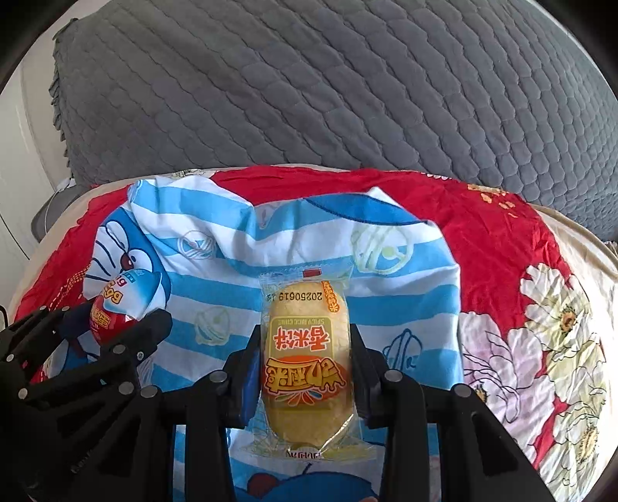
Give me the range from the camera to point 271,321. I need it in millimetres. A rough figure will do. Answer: 105
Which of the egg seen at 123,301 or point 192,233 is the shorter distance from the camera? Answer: egg seen at 123,301
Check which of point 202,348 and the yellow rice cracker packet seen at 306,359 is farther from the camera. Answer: point 202,348
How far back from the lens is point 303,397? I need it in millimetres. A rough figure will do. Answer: 83
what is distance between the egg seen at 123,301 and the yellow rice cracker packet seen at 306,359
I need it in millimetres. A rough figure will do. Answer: 108
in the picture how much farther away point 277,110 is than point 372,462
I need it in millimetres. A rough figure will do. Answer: 213
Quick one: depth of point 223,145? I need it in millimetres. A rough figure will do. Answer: 363
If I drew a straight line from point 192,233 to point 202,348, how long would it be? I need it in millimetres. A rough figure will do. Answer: 93
